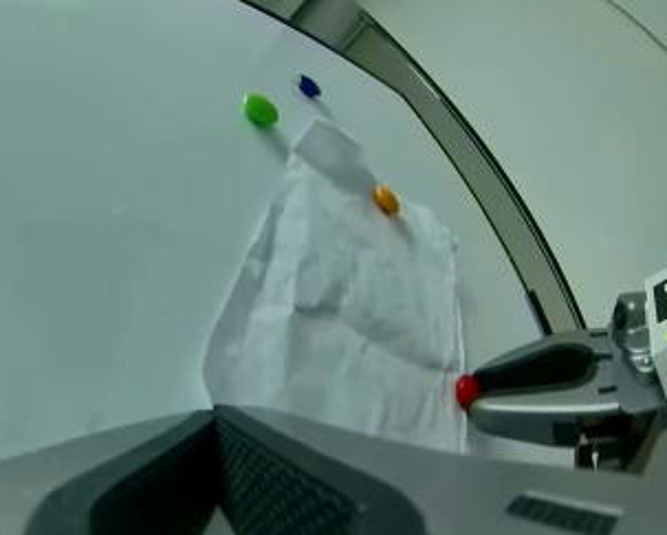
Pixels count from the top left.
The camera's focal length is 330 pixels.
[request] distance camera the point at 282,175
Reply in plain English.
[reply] The camera is separated from the point at 282,175 by 0.213 m.
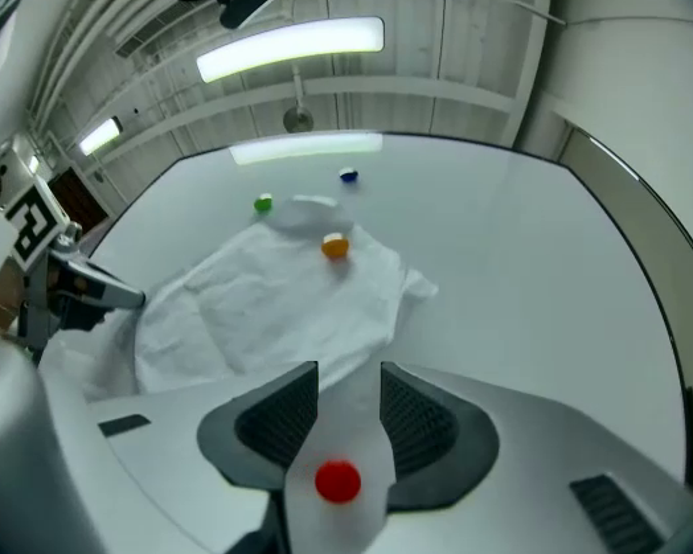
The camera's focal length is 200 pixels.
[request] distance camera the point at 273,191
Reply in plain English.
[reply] The camera is separated from the point at 273,191 by 0.291 m.
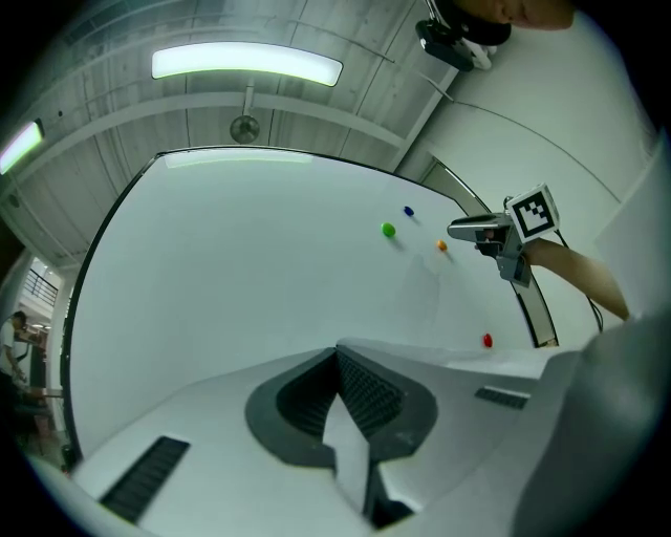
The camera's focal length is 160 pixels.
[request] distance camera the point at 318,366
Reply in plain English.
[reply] The camera is separated from the point at 318,366 by 0.087 m.
